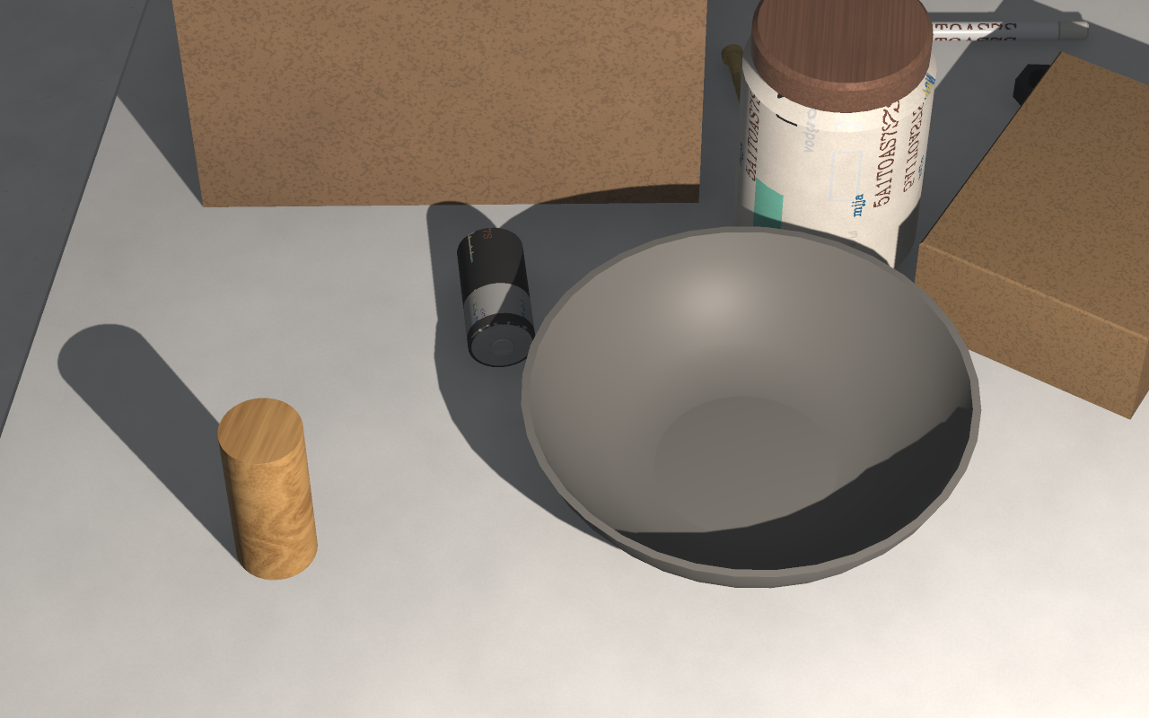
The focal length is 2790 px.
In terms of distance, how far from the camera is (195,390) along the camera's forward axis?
1.06 meters

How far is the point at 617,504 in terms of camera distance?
3.314 ft

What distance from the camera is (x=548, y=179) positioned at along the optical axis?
3.656ft

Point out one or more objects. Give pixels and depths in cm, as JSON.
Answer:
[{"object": "cylinder", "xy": [268, 487], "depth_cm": 96.2}, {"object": "bowl", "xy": [750, 405], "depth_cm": 104.9}]

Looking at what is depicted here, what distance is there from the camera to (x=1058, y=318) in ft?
3.38

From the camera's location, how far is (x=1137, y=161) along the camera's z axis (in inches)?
42.25

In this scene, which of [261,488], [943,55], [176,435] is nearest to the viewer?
[261,488]

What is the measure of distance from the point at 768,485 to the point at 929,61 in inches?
6.61

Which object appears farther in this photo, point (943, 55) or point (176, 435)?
point (943, 55)

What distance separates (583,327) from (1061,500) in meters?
0.19

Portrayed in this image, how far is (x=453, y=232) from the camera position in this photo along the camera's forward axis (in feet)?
3.66

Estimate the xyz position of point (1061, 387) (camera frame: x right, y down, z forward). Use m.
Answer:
(0.185, 0.011, 1.057)

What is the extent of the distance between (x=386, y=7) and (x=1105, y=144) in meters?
0.28

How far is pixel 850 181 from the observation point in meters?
1.04

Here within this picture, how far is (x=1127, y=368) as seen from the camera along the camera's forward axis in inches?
40.54

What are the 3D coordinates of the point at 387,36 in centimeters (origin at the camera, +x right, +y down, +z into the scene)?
(-7.1, -12.2, 105.5)

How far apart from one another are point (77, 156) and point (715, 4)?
133.0 cm
